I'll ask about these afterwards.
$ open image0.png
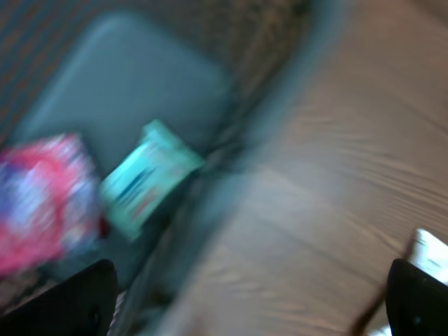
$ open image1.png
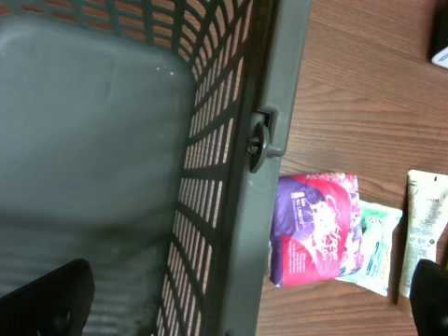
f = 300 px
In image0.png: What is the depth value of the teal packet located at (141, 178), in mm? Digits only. 399
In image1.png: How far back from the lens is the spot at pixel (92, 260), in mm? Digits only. 372
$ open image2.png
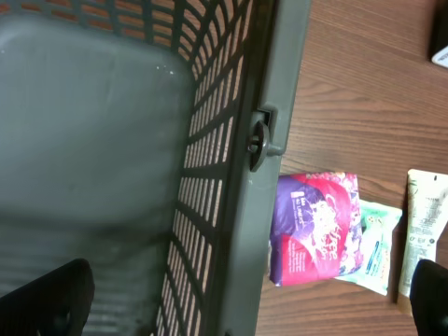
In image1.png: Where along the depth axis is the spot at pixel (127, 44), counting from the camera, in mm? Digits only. 379
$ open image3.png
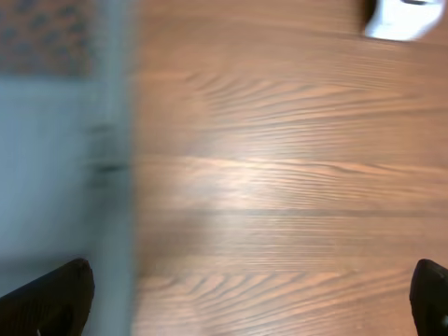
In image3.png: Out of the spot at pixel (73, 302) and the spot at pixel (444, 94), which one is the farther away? spot at pixel (444, 94)
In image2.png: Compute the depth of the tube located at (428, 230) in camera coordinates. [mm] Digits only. 409
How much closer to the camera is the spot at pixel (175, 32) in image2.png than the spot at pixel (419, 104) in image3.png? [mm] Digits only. 143
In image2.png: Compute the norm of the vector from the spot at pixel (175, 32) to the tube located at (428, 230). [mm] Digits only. 425
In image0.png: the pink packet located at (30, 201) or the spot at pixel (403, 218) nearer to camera pink packet located at (30, 201)
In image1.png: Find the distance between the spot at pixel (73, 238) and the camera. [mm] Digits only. 369
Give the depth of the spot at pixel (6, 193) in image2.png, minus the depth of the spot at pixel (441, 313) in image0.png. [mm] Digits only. 300
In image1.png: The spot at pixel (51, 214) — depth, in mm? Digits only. 366
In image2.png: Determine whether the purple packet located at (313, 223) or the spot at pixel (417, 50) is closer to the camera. purple packet located at (313, 223)
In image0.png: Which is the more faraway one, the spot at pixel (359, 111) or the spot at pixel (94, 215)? spot at pixel (359, 111)
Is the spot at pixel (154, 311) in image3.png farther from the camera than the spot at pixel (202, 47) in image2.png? Yes
